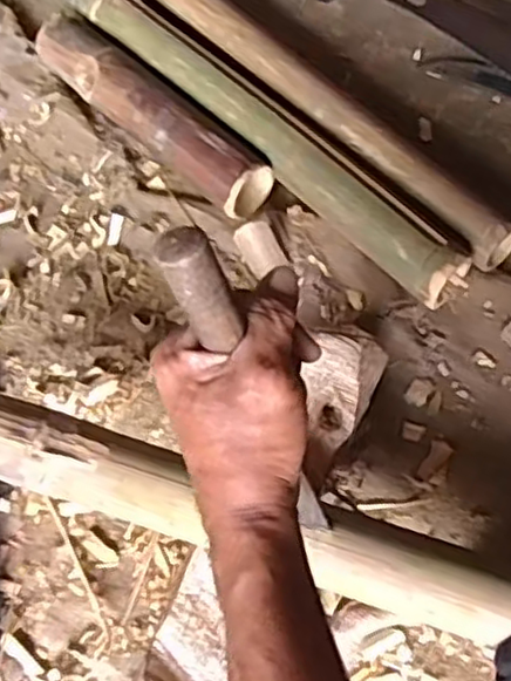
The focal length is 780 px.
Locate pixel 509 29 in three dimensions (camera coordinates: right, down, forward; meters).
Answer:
(0.239, -0.292, 0.702)

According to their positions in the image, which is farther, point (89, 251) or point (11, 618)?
point (89, 251)

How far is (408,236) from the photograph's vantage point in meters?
0.622

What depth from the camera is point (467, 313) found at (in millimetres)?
644

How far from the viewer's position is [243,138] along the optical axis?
2.252 ft

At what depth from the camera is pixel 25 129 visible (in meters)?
0.753

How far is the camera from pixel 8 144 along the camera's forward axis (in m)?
0.752

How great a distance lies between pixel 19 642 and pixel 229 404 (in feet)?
1.061

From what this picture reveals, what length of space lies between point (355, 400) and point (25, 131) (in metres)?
0.417

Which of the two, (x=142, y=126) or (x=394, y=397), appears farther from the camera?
(x=142, y=126)

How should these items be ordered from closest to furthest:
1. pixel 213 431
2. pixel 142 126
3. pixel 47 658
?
pixel 213 431, pixel 47 658, pixel 142 126

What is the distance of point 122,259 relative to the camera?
0.692 meters

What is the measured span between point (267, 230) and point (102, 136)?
0.667ft

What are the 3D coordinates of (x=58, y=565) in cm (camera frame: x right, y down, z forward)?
(-14.6, 16.7, 61.0)

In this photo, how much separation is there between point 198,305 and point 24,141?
0.465m

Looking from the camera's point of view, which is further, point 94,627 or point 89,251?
point 89,251

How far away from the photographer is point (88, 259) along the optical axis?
2.299ft

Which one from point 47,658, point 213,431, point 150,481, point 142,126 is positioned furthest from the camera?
point 142,126

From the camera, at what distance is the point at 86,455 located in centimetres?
53.2

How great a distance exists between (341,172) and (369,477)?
25.0cm

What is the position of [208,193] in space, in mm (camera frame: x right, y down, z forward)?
(-40, -129, 682)

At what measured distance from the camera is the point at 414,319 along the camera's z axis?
2.112ft

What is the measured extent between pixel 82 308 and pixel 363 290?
24.2 cm
